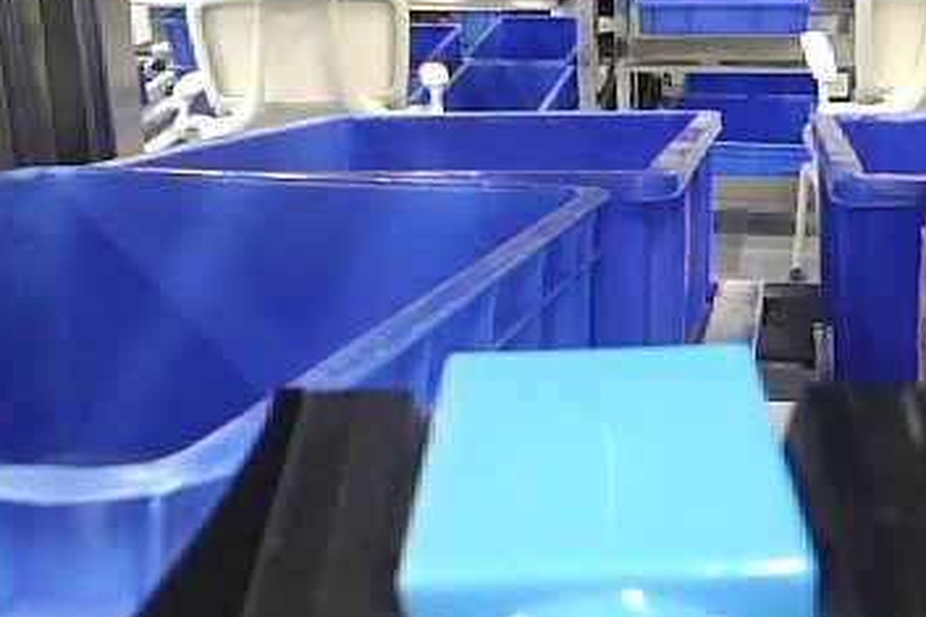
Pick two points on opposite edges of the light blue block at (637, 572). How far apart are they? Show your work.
Real size ≈ 2.8 cm
Opposite edges: (400, 572), (811, 572)
Size in the image = 811 - 400 = 411 px
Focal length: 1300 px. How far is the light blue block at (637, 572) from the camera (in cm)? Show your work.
Depth = focal length × real size / size in the image = 1300 × 2.8 / 411 = 8.9 cm
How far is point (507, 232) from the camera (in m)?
0.645
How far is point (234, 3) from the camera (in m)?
2.086
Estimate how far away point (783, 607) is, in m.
0.088
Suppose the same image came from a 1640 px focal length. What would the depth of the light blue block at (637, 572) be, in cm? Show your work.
Depth = focal length × real size / size in the image = 1640 × 2.8 / 411 = 11.2 cm
